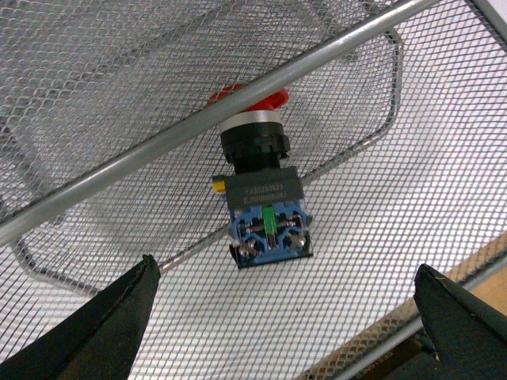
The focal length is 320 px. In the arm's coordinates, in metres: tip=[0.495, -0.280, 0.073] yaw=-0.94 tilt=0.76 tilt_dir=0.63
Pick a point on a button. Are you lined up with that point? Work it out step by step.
Button: pixel (264, 207)
Spot straight below the gripper: (272, 263)
Error right in the picture: about -0.004 m
Error up in the picture: about 0.024 m
Picture right, in the arm's axes = (cos(yaw), sin(yaw)) = (cos(-0.94), sin(-0.94)) = (0.590, -0.808)
Picture up, in the arm's axes = (-sin(yaw), cos(yaw)) = (0.808, 0.590)
Move = error right * picture right + error up * picture up = -0.004 * (0.590, -0.808) + 0.024 * (0.808, 0.590) = (0.017, 0.017) m
New position = tip + move = (0.495, -0.280) + (0.017, 0.017) = (0.512, -0.263) m
Distance to move = sqrt(0.017^2 + 0.017^2) = 0.024 m
Lined up (within 0.02 m)? 0.024 >= 0.02, so no
